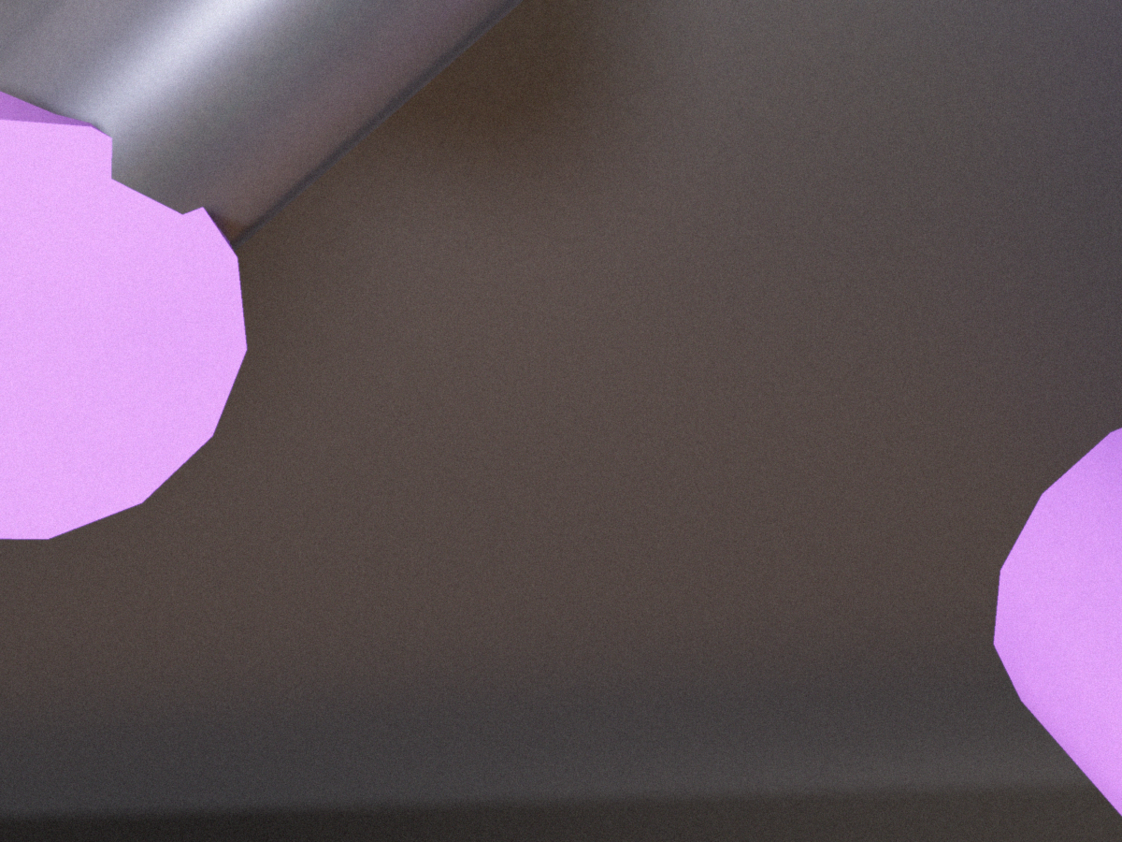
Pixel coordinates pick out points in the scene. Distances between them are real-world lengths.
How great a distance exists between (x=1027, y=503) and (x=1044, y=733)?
0.077 metres

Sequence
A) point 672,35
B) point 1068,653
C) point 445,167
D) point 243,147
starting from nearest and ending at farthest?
point 243,147, point 1068,653, point 672,35, point 445,167

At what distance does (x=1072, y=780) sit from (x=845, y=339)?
0.495ft

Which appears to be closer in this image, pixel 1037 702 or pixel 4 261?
pixel 4 261

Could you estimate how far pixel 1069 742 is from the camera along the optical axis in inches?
14.02

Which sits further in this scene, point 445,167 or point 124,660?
point 124,660

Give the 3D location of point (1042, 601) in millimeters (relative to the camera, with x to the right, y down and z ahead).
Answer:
(79, 29, 351)

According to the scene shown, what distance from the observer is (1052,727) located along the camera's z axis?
363 millimetres

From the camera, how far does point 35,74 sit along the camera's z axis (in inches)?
11.89

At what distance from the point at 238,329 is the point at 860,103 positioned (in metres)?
0.196

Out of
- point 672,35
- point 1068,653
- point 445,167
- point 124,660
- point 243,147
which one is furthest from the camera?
point 124,660

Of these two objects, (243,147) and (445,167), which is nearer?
(243,147)

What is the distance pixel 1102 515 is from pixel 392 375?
23.6 centimetres

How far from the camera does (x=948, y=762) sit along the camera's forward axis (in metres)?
0.579

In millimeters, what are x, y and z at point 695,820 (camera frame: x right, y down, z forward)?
(38, 114, 613)

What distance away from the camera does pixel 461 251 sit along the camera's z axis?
51.5 cm

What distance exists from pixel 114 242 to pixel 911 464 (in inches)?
10.46

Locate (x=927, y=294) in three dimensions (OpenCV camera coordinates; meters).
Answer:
(0.085, -0.029, 0.495)

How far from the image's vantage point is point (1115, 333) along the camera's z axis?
0.491 m

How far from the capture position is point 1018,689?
37.4cm

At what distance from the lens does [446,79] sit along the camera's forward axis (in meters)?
0.488

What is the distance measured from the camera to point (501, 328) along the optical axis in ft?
1.725
